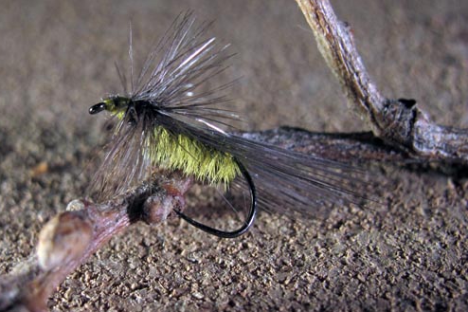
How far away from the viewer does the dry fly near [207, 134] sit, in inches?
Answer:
2.3 inches
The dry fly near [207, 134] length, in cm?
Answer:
1.9 centimeters
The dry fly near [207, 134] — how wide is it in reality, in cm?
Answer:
1.2 centimeters
